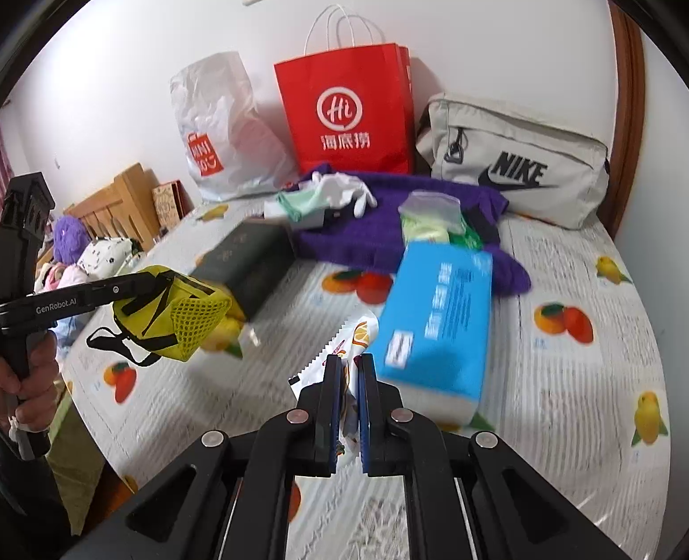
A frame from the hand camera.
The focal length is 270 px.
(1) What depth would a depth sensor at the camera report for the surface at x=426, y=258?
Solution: 24.6 centimeters
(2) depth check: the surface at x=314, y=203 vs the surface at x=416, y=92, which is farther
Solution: the surface at x=416, y=92
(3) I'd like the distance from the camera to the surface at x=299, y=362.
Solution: 25.2 centimeters
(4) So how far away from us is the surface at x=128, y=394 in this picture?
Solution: 23.6 centimeters
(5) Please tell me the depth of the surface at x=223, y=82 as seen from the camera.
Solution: 37.1 centimeters
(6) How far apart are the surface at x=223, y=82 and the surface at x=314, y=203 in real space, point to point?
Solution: 31.9 centimeters
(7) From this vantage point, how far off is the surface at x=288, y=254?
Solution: 34.4 centimeters
